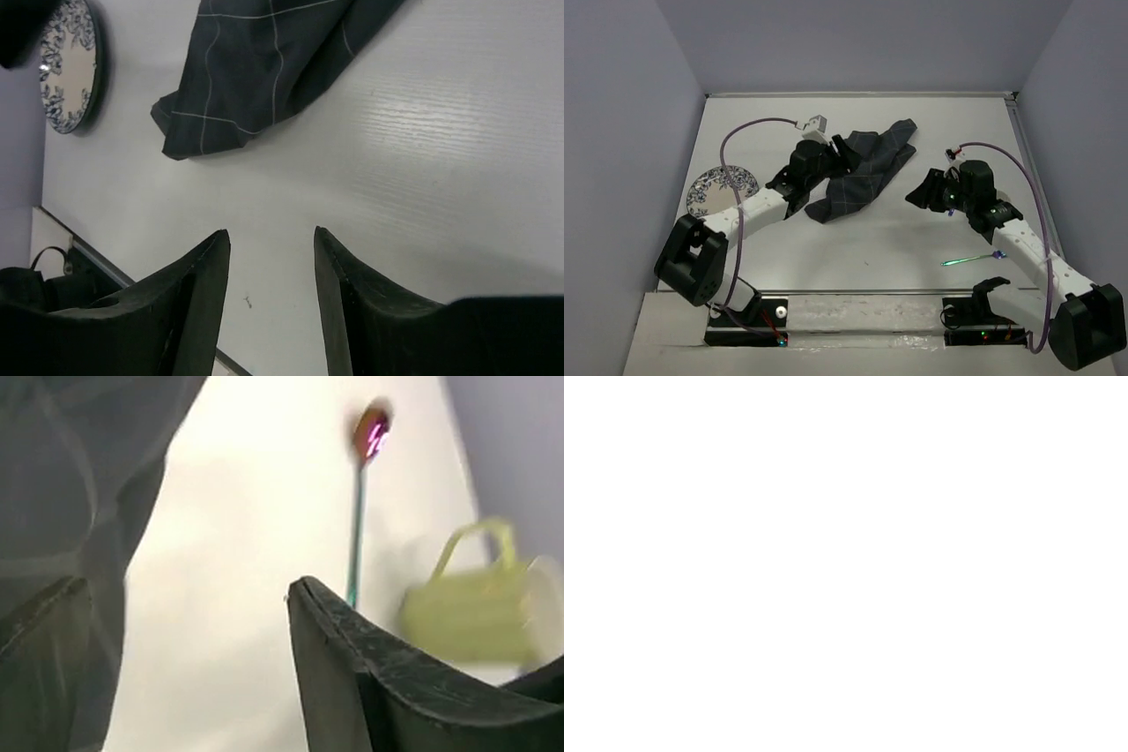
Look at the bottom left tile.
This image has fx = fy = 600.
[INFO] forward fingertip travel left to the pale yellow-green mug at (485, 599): 6.2 in
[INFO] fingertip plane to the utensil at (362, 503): 9.9 in
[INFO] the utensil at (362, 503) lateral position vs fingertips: right by 5.3 in
